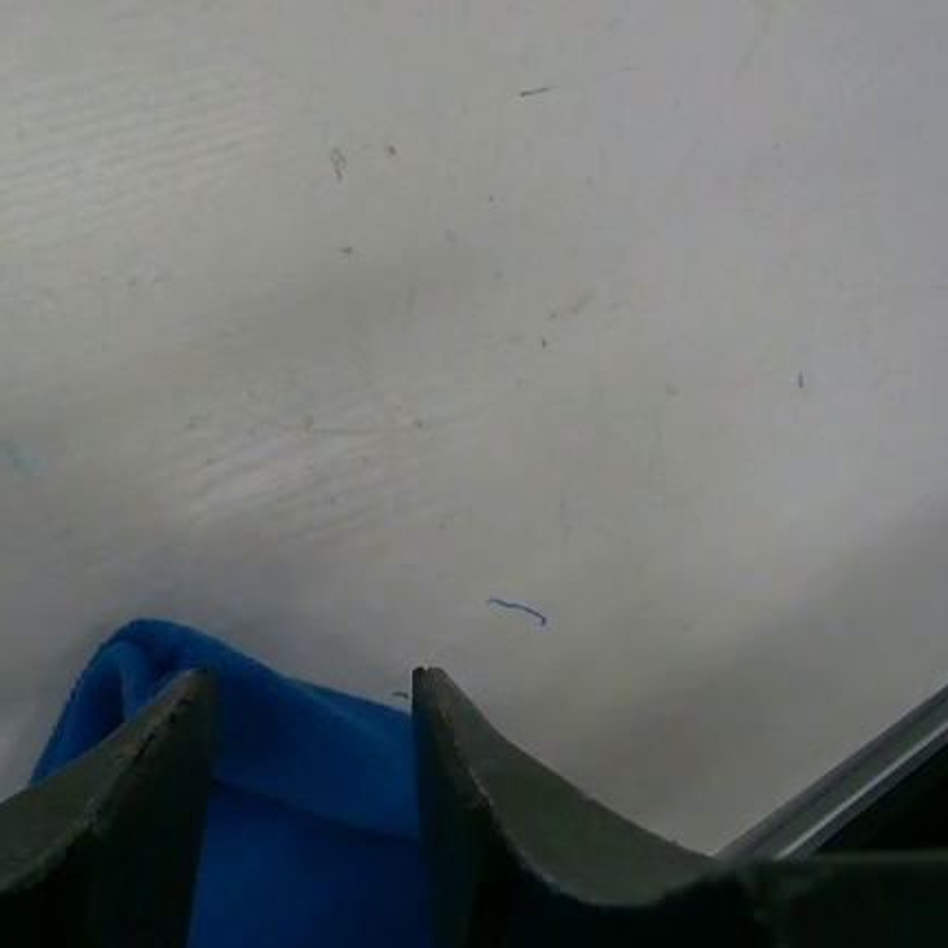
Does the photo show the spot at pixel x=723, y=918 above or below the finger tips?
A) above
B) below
B
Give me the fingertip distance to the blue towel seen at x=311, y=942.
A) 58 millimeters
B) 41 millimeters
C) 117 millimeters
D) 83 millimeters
C
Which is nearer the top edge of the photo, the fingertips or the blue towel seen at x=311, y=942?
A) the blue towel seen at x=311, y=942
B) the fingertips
B
